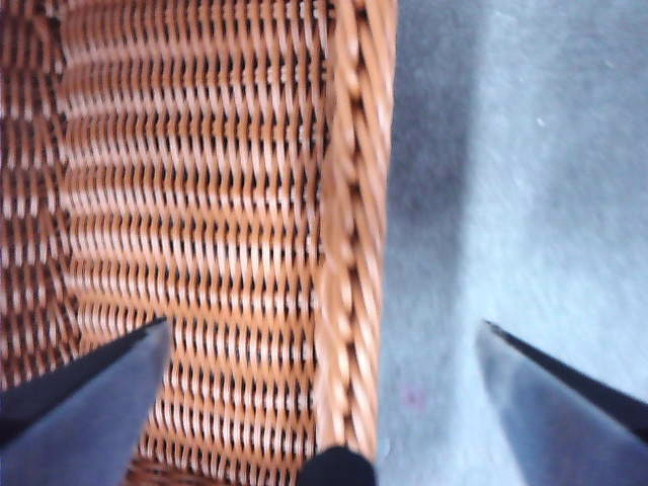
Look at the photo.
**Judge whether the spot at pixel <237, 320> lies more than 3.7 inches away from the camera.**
Yes.

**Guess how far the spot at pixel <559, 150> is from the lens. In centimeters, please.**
The depth of the spot at pixel <559, 150> is 15.6 centimeters.

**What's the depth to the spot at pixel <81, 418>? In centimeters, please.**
The estimated depth of the spot at pixel <81, 418> from the camera is 6.9 centimeters.

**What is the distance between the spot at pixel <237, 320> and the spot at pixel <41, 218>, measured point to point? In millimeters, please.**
The straight-line distance between the spot at pixel <237, 320> and the spot at pixel <41, 218> is 101 millimeters.

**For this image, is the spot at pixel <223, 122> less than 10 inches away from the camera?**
Yes.

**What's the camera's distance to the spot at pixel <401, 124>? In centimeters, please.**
The camera sees the spot at pixel <401, 124> at a depth of 16.9 centimeters.

